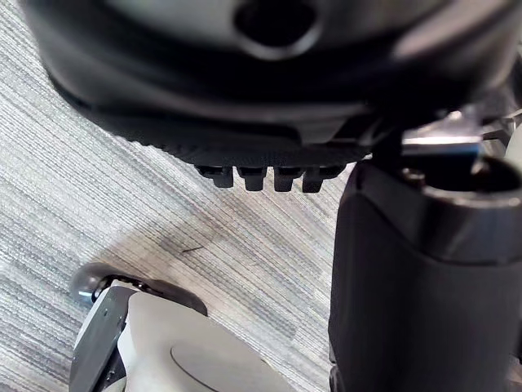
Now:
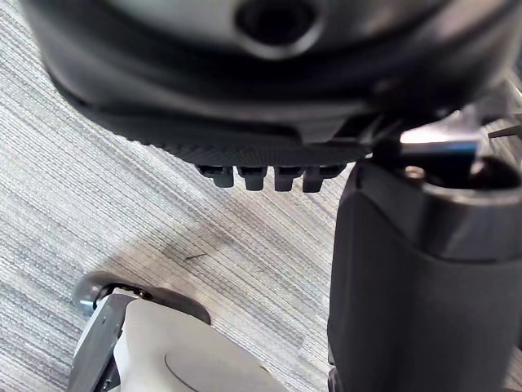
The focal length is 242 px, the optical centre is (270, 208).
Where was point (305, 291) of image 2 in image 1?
[298, 285]
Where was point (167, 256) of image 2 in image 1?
[164, 248]
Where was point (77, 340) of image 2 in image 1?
[75, 331]
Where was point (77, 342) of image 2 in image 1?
[75, 333]
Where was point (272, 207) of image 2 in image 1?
[268, 203]
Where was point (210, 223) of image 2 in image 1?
[206, 216]
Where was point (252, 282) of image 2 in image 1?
[247, 275]
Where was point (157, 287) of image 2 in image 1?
[154, 279]
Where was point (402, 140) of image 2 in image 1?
moved
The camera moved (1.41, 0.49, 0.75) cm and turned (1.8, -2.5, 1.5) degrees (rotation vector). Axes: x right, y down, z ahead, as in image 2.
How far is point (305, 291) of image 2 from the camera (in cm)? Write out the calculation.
In image 1: (298, 285)
Lens distortion: small
Corrected for the turn = (298, 285) rotated by (-1.8, 2.5, -1.5) degrees = (311, 293)
Disparity in x = 311 − 305 = 6 px, too small to triangulate
Depth by eye ≈ 48.5 cm
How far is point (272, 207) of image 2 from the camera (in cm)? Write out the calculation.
In image 1: (268, 203)
Lens distortion: small
Corrected for the turn = (268, 203) rotated by (-1.8, 2.5, -1.5) degrees = (279, 211)
Disparity in x = 279 − 272 = 7 px, too small to triangulate
Depth by eye ≈ 48.8 cm
